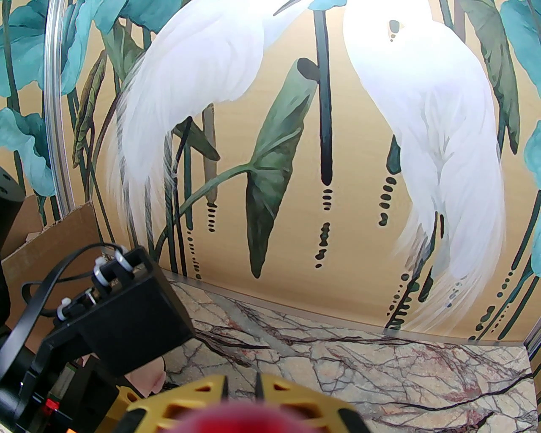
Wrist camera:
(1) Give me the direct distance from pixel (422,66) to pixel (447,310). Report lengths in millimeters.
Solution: roughly 392 millimetres
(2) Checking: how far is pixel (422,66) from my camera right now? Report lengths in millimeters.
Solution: roughly 262 millimetres
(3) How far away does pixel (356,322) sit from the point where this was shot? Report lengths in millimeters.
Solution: roughly 455 millimetres
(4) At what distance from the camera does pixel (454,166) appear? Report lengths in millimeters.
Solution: roughly 296 millimetres
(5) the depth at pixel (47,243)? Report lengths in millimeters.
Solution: roughly 236 millimetres
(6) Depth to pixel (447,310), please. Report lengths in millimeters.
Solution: roughly 374 millimetres
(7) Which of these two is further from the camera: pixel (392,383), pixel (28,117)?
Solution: pixel (28,117)
